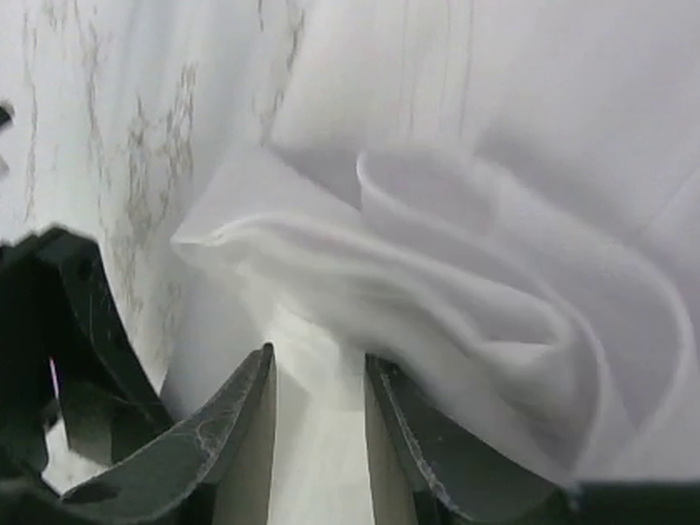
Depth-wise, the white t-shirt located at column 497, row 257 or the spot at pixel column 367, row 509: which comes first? The white t-shirt located at column 497, row 257 sits closer.
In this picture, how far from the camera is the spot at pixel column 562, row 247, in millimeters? About 151 millimeters from the camera.
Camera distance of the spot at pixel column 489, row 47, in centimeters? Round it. About 17 centimeters.
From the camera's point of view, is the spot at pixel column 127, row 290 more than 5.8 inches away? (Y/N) Y.
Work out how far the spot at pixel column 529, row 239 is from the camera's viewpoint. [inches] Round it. That's 6 inches.
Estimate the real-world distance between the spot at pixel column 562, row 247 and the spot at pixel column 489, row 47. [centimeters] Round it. About 6 centimeters apart.
